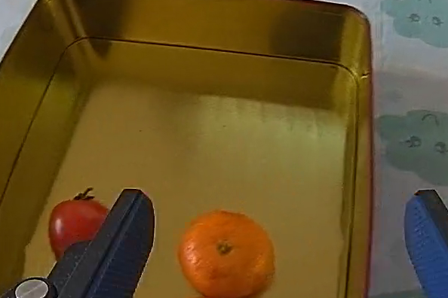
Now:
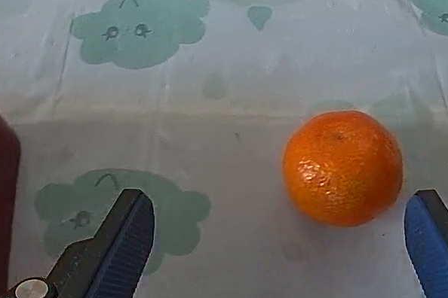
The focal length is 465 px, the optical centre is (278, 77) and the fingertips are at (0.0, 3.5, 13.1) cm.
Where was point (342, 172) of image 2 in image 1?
out of view
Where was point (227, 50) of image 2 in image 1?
out of view
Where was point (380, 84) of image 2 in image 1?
out of view
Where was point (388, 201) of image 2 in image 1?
out of view
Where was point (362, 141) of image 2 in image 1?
out of view
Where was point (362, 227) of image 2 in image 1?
out of view
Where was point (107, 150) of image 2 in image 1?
[427, 97]
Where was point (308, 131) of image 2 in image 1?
out of view
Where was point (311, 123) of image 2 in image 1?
out of view
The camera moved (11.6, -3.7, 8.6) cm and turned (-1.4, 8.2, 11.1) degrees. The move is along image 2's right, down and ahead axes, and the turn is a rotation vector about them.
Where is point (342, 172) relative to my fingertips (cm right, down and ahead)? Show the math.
Same point in image 1: out of view, so can't triangulate
Depth ≈ 14.1 cm
Right of the camera = (x - centre x) × depth / focal length = (342 - 278) × 14.1 / 465 = 1.9 cm
Down from the camera = (y - centre y) × depth / focal length = (172 - 77) × 14.1 / 465 = 2.9 cm
From the fingertips = (right, down, depth) - fingertips = (1.9, 2.9, 14.1) - (0.0, 3.5, 13.1) = (1.9, -0.6, 1.0) cm
Between the fingers? maybe
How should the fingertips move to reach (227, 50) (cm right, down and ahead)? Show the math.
Same point in image 1: out of view, so can't triangulate
Depth ≈ 20.5 cm
Right of the camera = (x - centre x) × depth / focal length = (227 - 278) × 20.5 / 465 = -2.2 cm
Down from the camera = (y - centre y) × depth / focal length = (50 - 77) × 20.5 / 465 = -1.2 cm
From the fingertips = (right, down, depth) - fingertips = (-2.2, -1.2, 20.5) - (0.0, 3.5, 13.1) = (-2.2, -4.7, 7.4) cm
Between the fingers? no
